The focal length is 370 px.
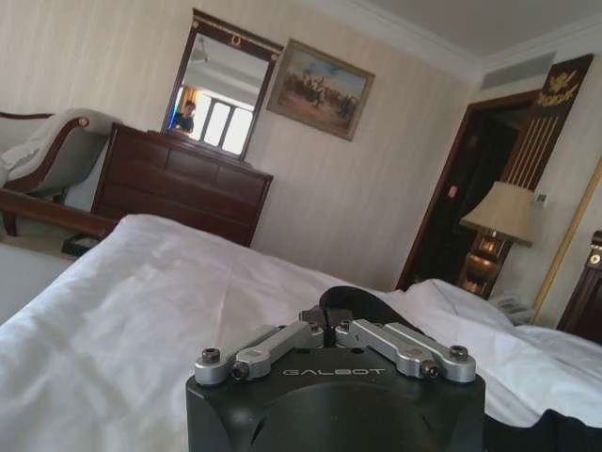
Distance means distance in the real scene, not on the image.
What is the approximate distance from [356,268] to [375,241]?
325mm

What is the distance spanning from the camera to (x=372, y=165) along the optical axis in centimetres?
342.8

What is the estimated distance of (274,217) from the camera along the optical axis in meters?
3.351

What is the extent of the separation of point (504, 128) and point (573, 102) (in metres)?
0.859

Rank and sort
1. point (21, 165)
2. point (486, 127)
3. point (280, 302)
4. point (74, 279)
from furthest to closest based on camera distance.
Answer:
point (486, 127)
point (21, 165)
point (280, 302)
point (74, 279)

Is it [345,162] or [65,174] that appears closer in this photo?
[65,174]

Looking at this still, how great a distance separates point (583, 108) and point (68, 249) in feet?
11.013

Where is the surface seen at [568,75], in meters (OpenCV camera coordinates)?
(1.736, -1.017, 2.415)

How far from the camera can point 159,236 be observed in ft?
3.681

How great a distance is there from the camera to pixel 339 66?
318.3 cm

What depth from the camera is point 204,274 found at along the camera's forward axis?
0.945 metres

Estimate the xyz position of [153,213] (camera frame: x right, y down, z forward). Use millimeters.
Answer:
(-1083, -128, 2673)

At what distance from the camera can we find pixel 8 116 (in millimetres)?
2720

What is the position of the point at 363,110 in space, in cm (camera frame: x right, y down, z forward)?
(53.6, -107.5, 331.2)

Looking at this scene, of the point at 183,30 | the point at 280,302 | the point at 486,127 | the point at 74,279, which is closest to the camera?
the point at 74,279

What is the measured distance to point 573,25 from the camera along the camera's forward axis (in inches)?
97.58

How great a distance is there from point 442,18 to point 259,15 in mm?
1472

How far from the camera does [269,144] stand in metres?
3.217

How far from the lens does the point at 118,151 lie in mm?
2559

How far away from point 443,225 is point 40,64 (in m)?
3.578

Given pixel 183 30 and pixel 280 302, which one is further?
pixel 183 30

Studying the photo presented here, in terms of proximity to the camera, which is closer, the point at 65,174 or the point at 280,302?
the point at 280,302

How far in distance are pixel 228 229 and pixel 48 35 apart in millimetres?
1976
